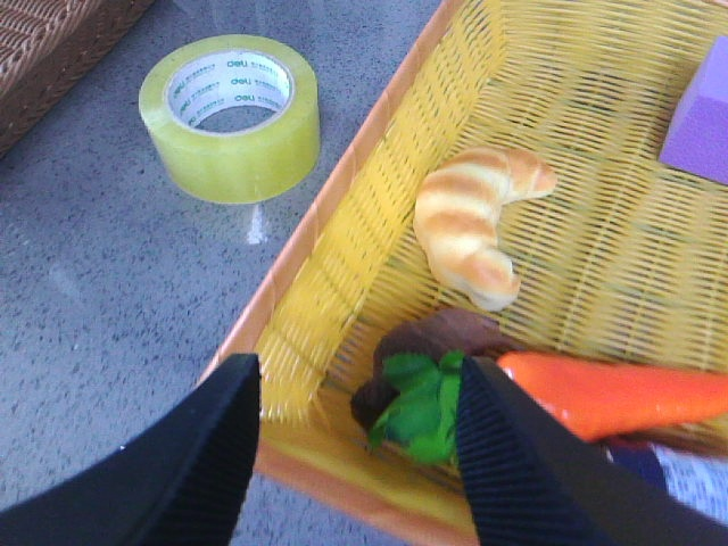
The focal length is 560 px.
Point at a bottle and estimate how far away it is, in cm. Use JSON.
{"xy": [694, 478], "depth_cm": 22.5}
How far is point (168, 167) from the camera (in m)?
0.360
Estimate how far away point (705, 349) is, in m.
0.303
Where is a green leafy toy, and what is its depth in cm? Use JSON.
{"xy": [418, 421], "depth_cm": 22.2}
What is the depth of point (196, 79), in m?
0.378
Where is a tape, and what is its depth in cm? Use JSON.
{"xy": [216, 74], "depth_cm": 38.7}
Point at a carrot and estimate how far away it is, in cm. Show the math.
Location: (597, 398)
Edges: (606, 436), (615, 364)
Size in pixels = sqrt((615 - 606)^2 + (436 - 364)^2) = 73 px
Physical size: about 3.3 cm
Distance from the camera = focal length * physical size / size in pixels = 560 * 3.3 / 73 = 25.3 cm
